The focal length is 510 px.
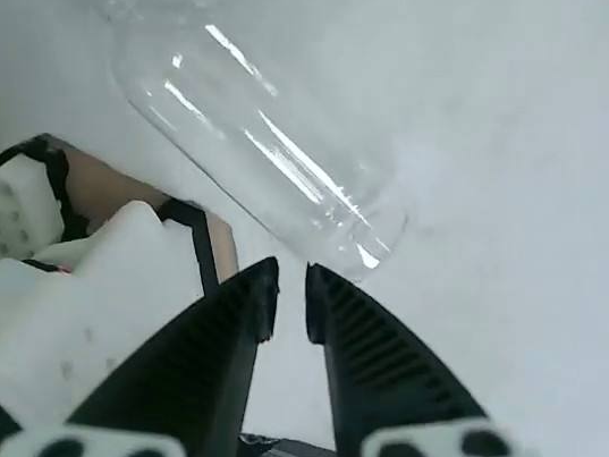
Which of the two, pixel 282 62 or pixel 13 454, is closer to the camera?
pixel 13 454

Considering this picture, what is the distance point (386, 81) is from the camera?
165 mm

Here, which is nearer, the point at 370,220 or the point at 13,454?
the point at 13,454

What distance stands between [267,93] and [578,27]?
98 mm

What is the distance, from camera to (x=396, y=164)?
17.9 cm

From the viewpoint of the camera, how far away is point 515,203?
18.1cm

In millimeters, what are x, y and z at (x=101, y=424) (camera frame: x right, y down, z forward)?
(-33, 32, 84)

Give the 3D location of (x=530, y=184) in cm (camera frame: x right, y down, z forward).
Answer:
(7.9, -1.5, 17.7)

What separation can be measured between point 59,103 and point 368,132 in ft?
0.347

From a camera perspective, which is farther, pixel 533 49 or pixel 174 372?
pixel 533 49

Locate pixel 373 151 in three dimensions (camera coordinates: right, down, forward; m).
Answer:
(0.024, -0.027, 0.177)

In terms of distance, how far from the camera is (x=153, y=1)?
0.160 meters

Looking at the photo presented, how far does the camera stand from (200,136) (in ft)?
0.594

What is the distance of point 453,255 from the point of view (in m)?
0.194

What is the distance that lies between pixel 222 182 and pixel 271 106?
36 millimetres

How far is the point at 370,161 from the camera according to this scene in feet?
0.589

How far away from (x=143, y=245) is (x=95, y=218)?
0.038m

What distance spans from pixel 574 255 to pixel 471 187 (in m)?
0.047

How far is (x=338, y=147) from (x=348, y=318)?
82mm

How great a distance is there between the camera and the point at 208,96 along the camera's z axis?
173 mm

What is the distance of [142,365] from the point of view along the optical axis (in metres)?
0.099
